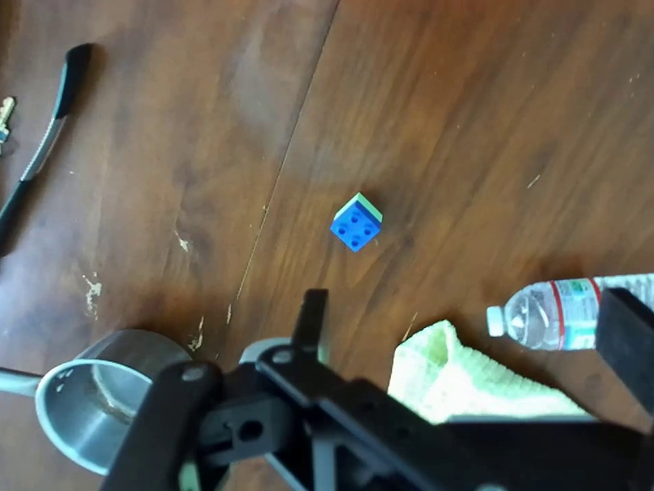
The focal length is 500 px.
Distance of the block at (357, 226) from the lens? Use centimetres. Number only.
44.4
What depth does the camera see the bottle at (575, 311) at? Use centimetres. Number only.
42.2
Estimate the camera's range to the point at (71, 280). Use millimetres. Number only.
570
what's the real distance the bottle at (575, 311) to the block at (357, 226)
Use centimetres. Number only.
20.6
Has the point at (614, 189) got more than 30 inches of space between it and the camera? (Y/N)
N
